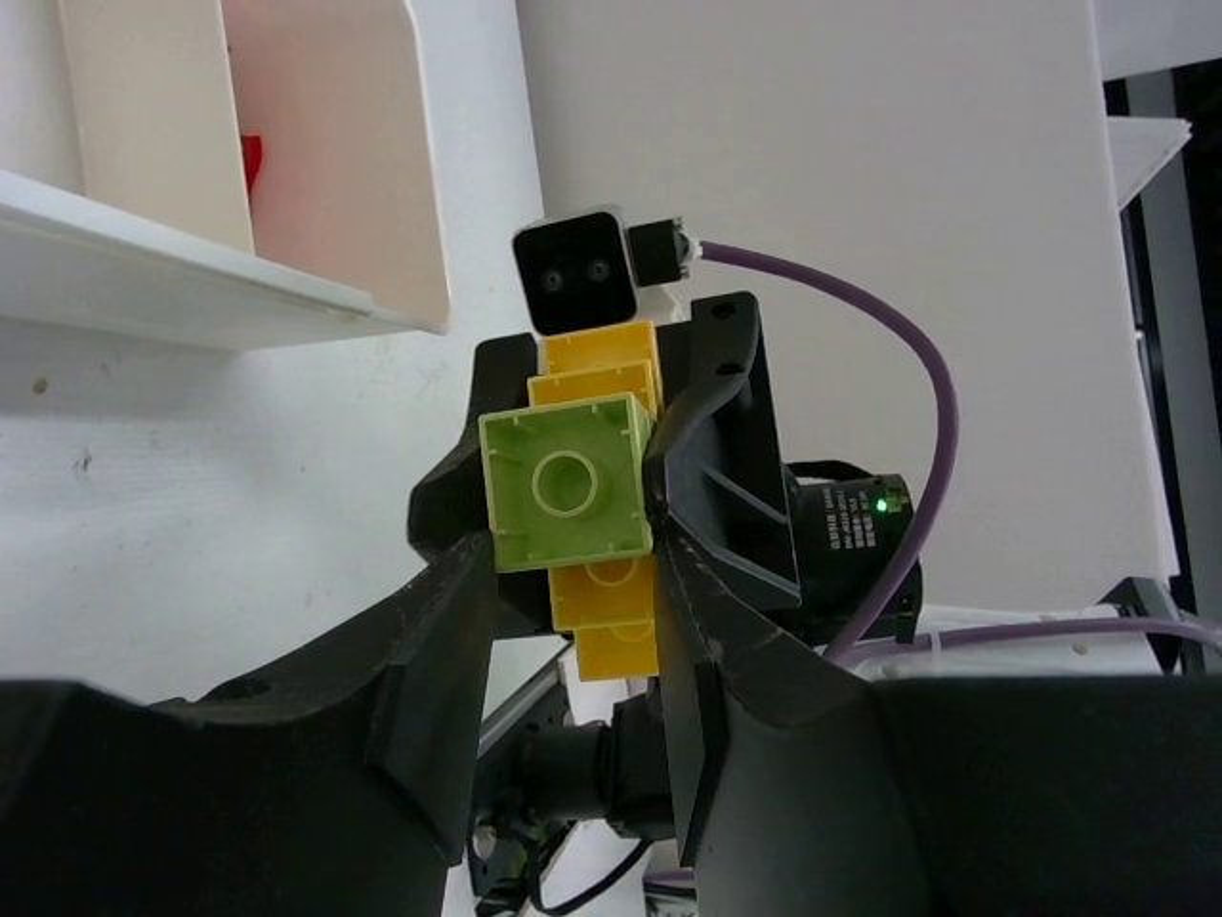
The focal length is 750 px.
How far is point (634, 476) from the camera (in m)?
0.152
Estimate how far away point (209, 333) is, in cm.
26.5
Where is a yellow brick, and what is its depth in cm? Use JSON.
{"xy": [631, 377], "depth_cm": 18.6}
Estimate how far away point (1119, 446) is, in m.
0.682
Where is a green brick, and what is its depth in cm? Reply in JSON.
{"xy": [562, 463], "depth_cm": 15.4}
